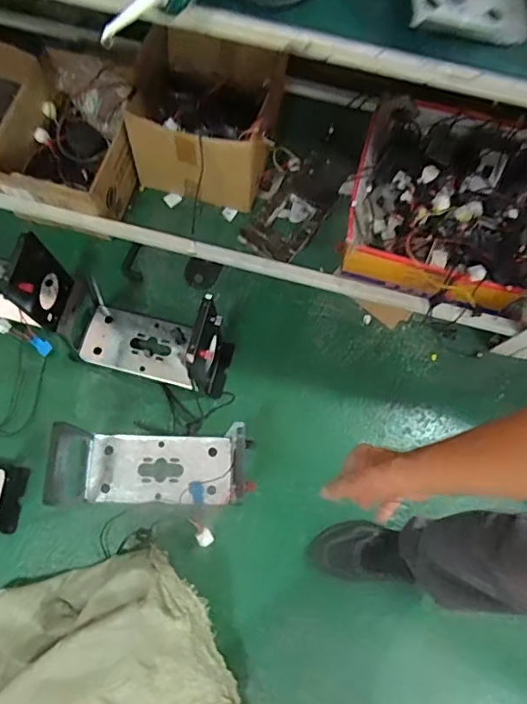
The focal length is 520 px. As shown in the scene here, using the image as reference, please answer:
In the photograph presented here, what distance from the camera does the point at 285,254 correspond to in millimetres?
1285

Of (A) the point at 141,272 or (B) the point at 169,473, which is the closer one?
(B) the point at 169,473

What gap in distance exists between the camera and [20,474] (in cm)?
110.1

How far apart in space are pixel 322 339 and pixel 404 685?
0.728 m

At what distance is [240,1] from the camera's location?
539mm

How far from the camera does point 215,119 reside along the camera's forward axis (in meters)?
1.167

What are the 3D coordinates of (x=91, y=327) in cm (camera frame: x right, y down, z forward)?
(-39.5, -5.8, 116.4)

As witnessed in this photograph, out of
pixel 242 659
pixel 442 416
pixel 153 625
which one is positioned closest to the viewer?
pixel 153 625

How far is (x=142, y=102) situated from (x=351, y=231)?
1.829 ft

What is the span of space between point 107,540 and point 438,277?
89.8 centimetres

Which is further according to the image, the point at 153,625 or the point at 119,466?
the point at 119,466

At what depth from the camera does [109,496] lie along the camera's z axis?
43.12 inches

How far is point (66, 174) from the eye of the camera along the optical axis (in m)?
1.191

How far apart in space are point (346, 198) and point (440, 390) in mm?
537

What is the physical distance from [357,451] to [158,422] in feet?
1.905

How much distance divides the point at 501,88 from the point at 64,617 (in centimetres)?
111.8

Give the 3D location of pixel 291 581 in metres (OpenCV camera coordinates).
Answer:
(0.057, 0.476, 1.113)

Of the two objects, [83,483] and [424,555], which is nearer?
[424,555]

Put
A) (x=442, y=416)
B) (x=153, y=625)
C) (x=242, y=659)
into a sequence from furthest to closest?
(x=442, y=416) > (x=242, y=659) > (x=153, y=625)

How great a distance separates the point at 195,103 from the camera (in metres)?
1.131

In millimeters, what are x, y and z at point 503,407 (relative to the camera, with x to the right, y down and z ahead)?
(555, 126, 1243)

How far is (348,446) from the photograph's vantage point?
3.954 feet

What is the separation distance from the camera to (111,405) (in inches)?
45.04
